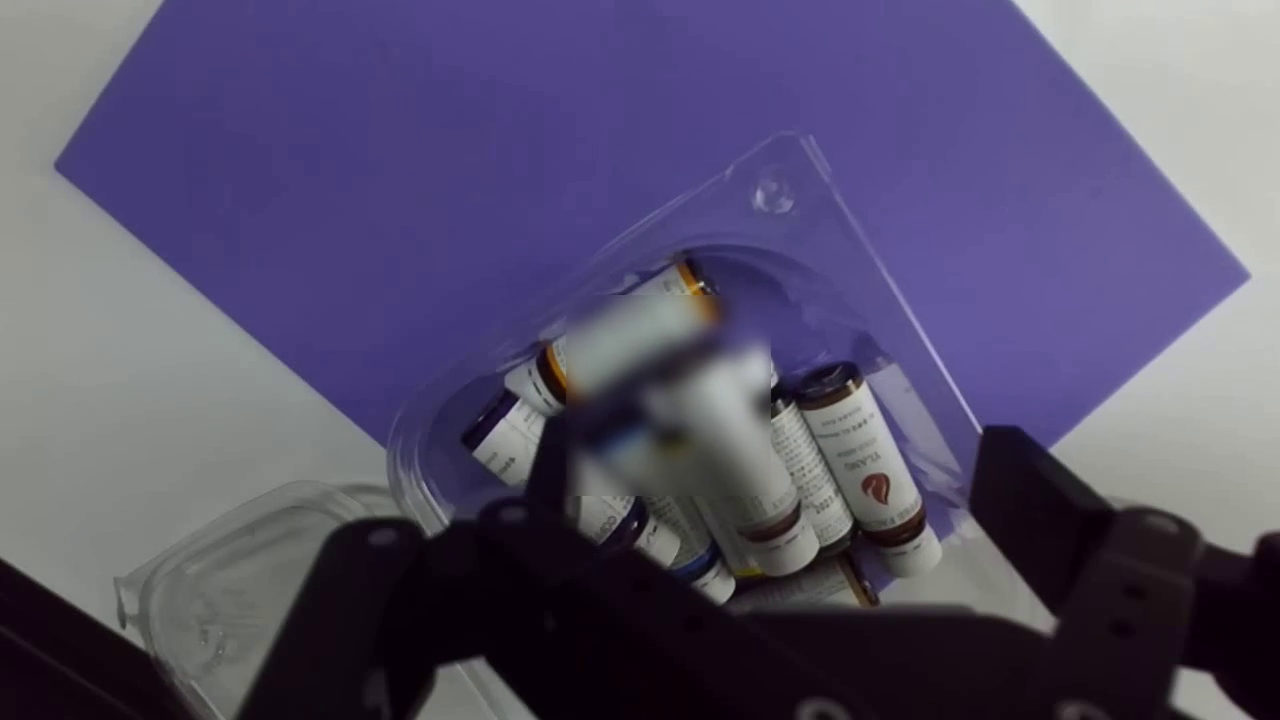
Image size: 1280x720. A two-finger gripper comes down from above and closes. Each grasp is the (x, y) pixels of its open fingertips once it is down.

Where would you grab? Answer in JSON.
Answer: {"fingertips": [[790, 314], [869, 176]]}

